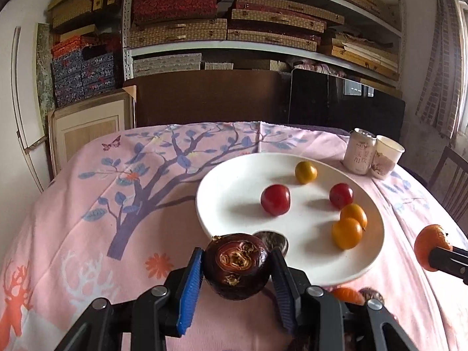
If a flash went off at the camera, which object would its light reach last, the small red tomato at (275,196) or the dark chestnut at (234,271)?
the small red tomato
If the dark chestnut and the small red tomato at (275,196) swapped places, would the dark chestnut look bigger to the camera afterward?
no
